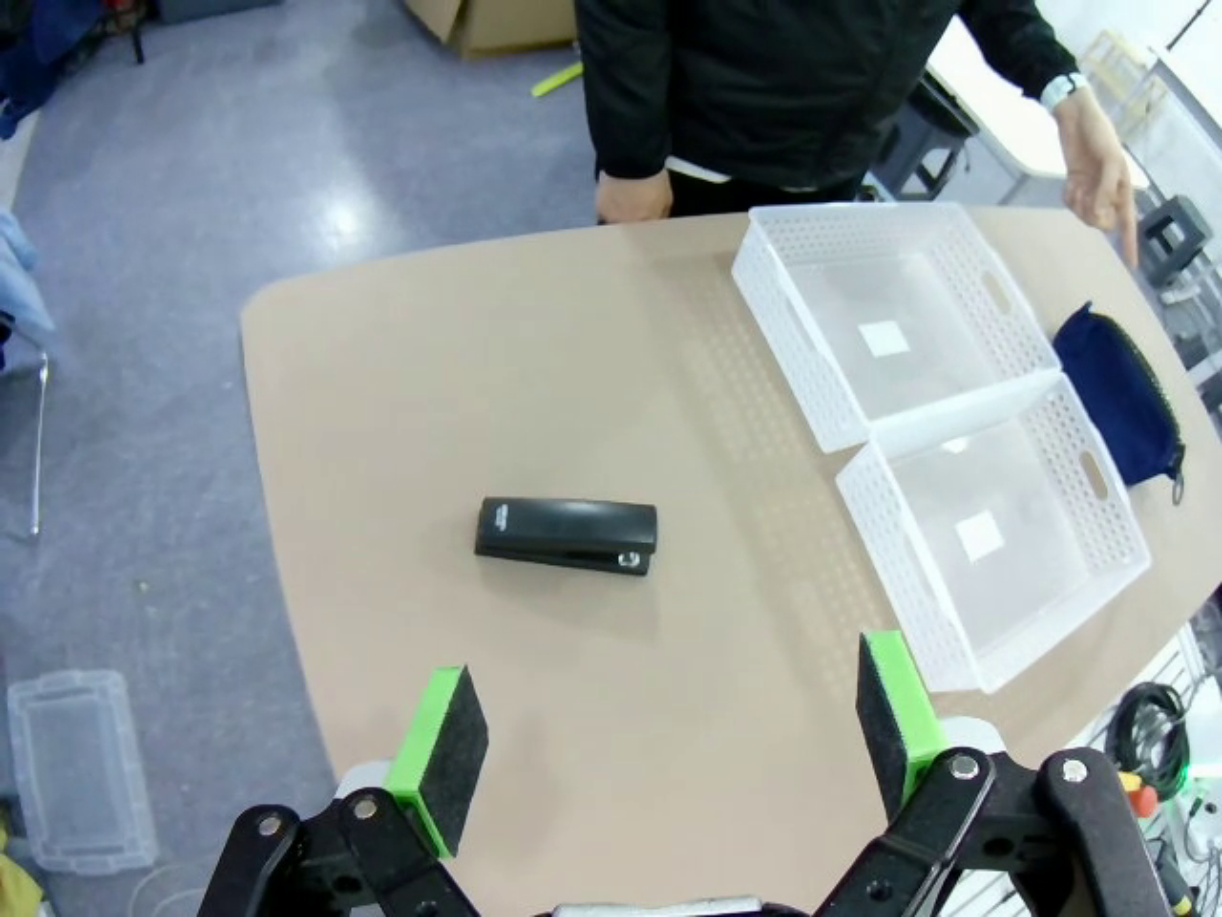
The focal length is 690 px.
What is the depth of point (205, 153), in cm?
162.5
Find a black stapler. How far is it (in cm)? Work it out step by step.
Pixel: (562, 533)
Edges: (479, 526), (656, 541)
Apparent size = √((656 - 479)² + (541 - 526)²) = 178 px
True size ≈ 11.1 cm
Depth = focal length · true size / apparent size = 690 · 11.1 / 178 = 43.0 cm
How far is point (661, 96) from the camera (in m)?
0.592
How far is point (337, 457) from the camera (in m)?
0.459
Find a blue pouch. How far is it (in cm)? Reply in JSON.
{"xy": [1117, 386], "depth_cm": 64.3}
